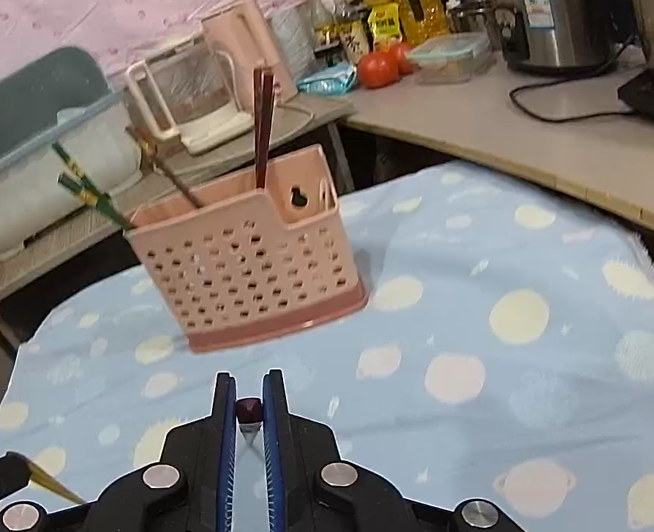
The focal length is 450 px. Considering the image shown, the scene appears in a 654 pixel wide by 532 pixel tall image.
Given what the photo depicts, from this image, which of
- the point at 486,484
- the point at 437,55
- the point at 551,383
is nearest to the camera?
the point at 486,484

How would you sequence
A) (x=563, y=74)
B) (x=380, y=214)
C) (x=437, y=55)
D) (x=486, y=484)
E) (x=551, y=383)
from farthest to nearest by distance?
(x=437, y=55) → (x=563, y=74) → (x=380, y=214) → (x=551, y=383) → (x=486, y=484)

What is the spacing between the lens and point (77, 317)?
0.571 metres

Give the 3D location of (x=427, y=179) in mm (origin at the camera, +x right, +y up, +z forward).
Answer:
(142, 119, 617)

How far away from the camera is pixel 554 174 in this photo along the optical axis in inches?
18.36

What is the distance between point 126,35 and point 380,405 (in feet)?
3.211

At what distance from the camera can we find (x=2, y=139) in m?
0.785

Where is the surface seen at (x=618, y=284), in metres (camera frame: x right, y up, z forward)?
(0.269, -0.014, 0.353)

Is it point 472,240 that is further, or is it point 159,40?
point 159,40

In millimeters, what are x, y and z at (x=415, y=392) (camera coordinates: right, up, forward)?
(69, -94, 330)

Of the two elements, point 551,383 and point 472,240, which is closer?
point 551,383

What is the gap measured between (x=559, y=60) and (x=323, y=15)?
2.230 feet

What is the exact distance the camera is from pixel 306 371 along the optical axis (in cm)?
38.2

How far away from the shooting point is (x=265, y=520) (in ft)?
0.886

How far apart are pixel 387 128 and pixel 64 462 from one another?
0.656 meters

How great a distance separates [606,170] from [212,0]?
949mm

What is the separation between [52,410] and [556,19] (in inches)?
37.15

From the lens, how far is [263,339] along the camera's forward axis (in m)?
0.430

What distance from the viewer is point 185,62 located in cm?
87.8

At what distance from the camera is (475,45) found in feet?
2.581

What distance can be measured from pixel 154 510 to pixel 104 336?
0.507 meters

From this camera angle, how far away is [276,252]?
1.272 feet

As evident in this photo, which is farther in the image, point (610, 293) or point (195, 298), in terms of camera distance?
point (195, 298)
